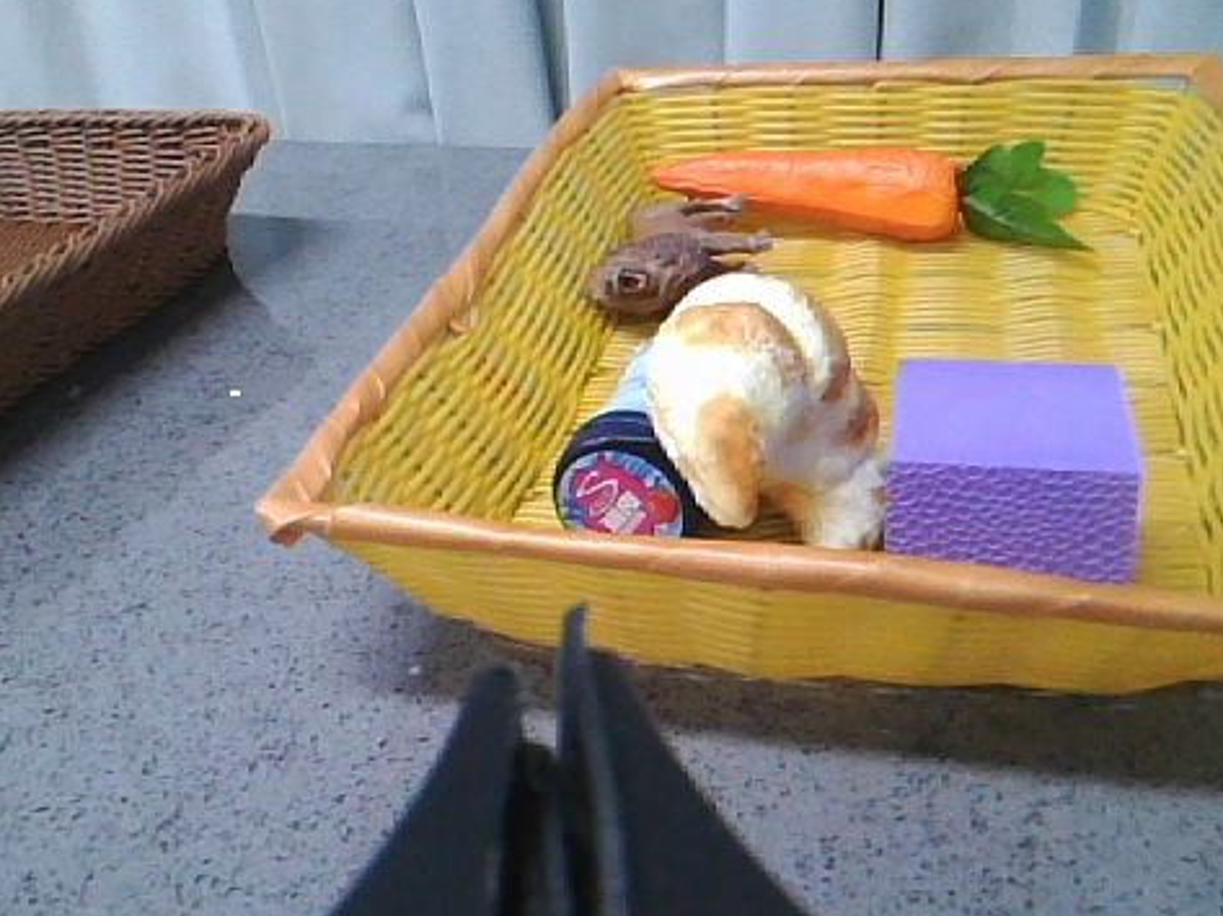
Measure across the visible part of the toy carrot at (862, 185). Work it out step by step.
Physical span: about 19.1 cm
Opposite edges: (652, 175), (1073, 195)
Apparent span = sqrt((1073 - 652)^2 + (195 - 175)^2) = 421 px
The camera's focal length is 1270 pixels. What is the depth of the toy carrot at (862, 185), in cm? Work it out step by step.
Depth = focal length * physical span / apparent span = 1270 * 19.1 / 421 = 57.6 cm
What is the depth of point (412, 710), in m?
0.36
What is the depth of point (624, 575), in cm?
32.1
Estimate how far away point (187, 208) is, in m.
0.60
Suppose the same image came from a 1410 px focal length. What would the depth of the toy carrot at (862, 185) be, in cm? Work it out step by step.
Depth = focal length * physical span / apparent span = 1410 * 19.1 / 421 = 64.0 cm
